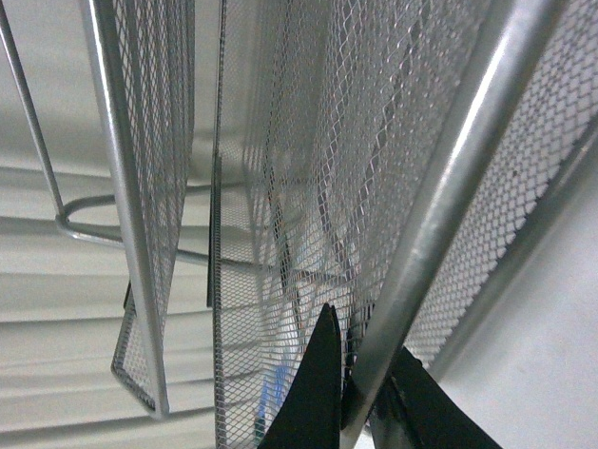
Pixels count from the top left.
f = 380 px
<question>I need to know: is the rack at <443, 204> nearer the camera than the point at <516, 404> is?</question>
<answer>yep</answer>
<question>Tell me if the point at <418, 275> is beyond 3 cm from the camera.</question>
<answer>yep</answer>
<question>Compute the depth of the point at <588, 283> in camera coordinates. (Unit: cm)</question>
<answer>~13.6 cm</answer>
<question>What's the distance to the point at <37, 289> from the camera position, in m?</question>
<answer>~0.500 m</answer>
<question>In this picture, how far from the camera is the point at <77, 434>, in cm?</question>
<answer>~73.4 cm</answer>
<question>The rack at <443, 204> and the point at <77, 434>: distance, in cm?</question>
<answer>~91.4 cm</answer>
